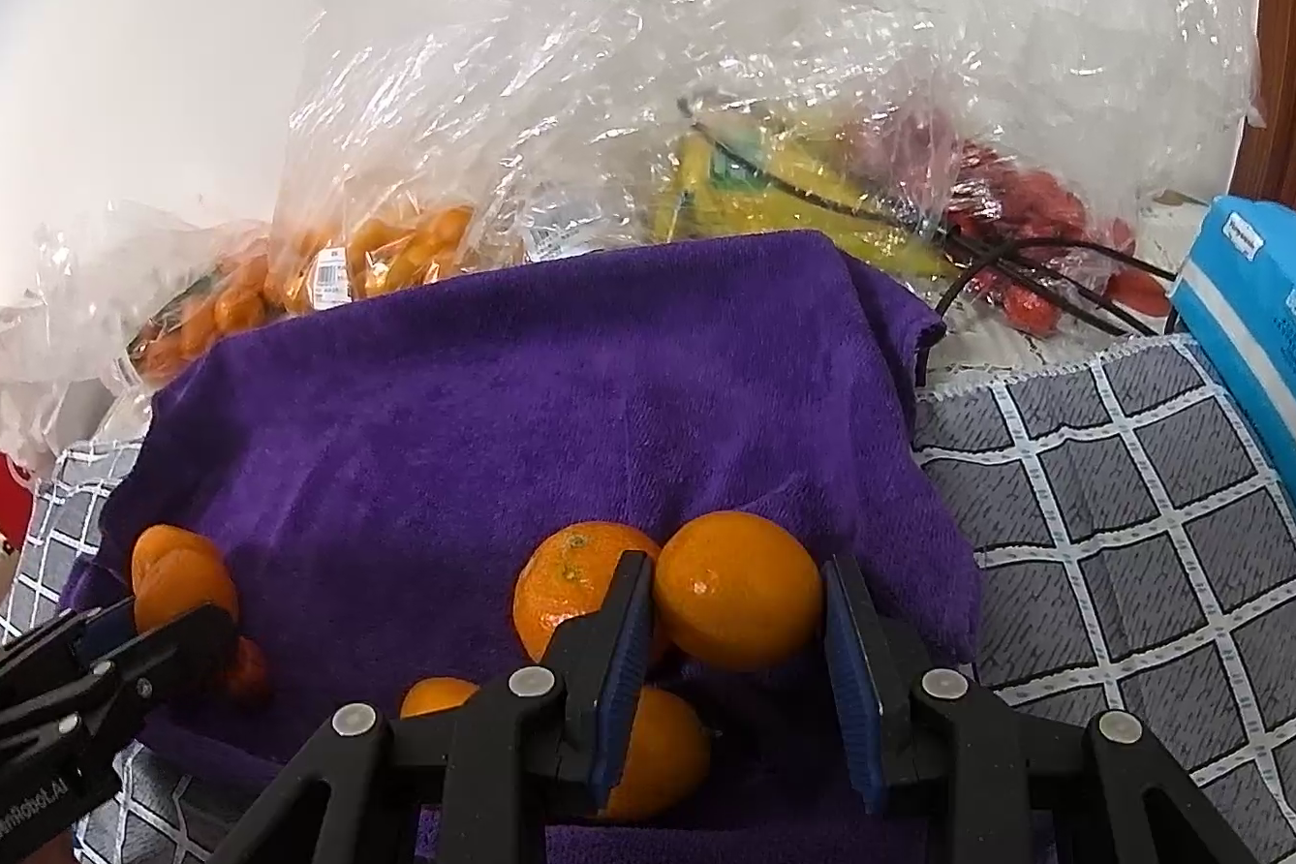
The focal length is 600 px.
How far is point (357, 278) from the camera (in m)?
0.270
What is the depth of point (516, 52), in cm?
25.4
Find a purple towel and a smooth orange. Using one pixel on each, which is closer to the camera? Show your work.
Purple towel: at (378, 461), depth: about 20.6 cm
Smooth orange: at (738, 592), depth: about 10.1 cm
Depths: 10.1 < 20.6
Closer: smooth orange
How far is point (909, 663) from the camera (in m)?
0.081
